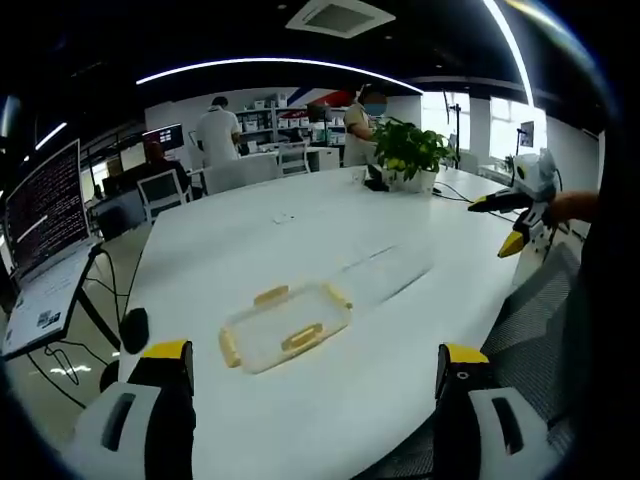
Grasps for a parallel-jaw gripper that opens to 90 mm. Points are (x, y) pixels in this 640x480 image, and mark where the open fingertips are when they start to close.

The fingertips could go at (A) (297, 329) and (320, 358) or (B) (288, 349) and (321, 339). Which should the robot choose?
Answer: A

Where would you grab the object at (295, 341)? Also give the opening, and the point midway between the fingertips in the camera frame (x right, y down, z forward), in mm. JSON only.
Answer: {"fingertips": [[278, 355], [329, 336]], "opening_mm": 72, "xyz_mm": [-16, 128, 254]}

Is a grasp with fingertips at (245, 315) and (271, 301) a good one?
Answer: No

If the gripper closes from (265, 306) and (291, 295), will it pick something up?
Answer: No

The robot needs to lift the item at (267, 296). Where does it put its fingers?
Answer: [[247, 311], [297, 295]]

